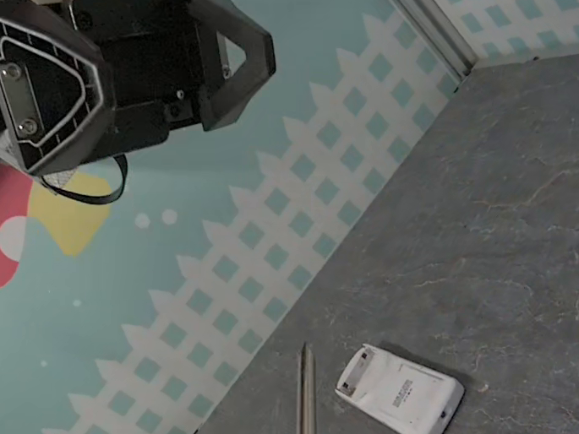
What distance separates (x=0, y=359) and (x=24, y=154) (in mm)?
634

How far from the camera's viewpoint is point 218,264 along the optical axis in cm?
83.7

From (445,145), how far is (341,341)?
275 millimetres

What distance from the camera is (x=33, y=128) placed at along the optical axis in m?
0.247

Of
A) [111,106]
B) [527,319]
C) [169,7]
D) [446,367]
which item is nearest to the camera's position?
[111,106]

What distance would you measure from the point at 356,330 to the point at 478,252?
0.523 ft

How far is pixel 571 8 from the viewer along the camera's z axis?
0.637 meters

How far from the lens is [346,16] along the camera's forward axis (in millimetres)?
835

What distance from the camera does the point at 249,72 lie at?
252 mm

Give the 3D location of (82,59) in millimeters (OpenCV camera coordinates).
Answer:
(-72, -51, 208)

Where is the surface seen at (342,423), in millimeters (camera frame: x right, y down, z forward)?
(52, 187, 530)

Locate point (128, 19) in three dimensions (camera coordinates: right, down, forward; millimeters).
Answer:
(-74, -85, 277)

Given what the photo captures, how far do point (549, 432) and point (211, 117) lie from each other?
0.913ft

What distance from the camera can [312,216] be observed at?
0.863m

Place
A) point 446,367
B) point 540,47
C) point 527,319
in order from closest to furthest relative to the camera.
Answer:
point 527,319, point 446,367, point 540,47

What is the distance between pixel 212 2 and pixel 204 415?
2.340ft

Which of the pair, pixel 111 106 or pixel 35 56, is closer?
pixel 111 106

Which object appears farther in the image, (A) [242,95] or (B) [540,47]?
(B) [540,47]

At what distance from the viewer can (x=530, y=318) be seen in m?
0.427

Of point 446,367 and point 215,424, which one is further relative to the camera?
point 215,424

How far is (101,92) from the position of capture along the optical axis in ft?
0.677

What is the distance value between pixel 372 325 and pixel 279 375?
153 millimetres

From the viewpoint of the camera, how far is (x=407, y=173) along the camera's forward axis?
0.761 meters
